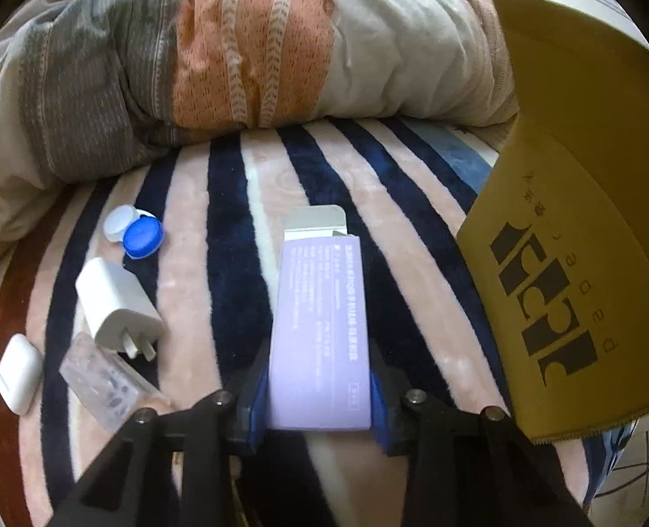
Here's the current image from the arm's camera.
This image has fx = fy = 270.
the point at (254, 276)-the point at (250, 118) closer to camera = point at (254, 276)
front-most of the point at (132, 334), the point at (329, 176) = point at (132, 334)
camera depth of the point at (470, 400) (cm) = 11.3
the point at (516, 406) range from camera (cm) = 10.8
the point at (496, 281) observed depth (cm) = 13.8
the point at (132, 334) to the point at (254, 276) dist (cm) = 7.6
Euclidean the point at (496, 281)–the point at (250, 118) (cm) = 25.3
